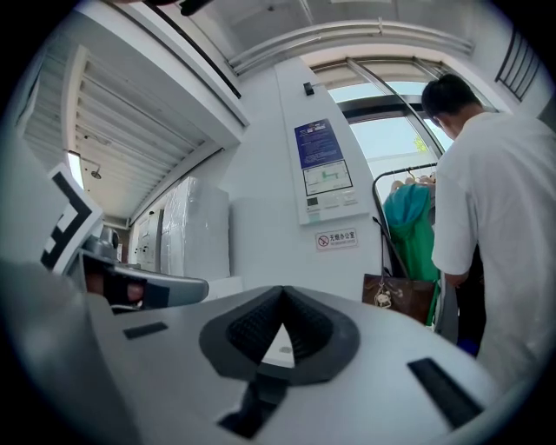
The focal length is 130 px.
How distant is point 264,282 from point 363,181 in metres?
0.942

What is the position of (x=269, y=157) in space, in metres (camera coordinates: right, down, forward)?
(-0.099, -0.568, 1.104)

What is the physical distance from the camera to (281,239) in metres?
0.898

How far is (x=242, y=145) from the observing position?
131.6cm

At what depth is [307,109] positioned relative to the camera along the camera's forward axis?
1050mm

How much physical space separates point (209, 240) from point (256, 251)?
0.343 metres

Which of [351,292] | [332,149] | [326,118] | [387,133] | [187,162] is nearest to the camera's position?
[351,292]

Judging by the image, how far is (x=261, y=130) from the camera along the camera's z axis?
125.5 centimetres

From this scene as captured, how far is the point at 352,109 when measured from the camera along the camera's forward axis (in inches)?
45.52

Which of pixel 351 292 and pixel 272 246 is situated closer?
pixel 351 292

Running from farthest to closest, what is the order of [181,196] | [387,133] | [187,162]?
[187,162] → [387,133] → [181,196]

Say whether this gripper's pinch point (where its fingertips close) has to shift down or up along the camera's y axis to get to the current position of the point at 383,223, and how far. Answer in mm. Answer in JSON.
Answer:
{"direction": "up", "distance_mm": 39}

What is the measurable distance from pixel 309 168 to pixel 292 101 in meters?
1.027

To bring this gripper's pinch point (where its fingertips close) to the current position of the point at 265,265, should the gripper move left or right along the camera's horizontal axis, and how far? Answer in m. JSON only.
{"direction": "left", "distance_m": 0.102}

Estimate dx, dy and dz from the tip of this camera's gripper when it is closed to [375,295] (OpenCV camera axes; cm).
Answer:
(48.0, 31.5, 41.2)

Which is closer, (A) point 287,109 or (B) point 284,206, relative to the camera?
(B) point 284,206

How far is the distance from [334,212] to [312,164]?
15.47 inches

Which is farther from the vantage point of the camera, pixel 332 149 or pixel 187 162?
pixel 187 162

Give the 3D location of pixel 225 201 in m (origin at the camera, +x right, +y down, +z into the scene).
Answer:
(-0.451, -0.163, 1.015)

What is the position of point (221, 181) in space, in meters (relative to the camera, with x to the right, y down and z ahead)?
(-0.632, -0.430, 1.309)

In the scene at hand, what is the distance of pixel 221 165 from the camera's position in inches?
54.96

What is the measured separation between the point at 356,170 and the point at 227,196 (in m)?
0.989

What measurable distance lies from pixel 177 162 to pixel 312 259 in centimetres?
251.9

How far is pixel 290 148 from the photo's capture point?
3.301 feet

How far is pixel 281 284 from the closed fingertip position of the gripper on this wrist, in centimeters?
80.4

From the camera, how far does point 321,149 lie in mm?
885

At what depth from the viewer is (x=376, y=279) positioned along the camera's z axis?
56.9 cm
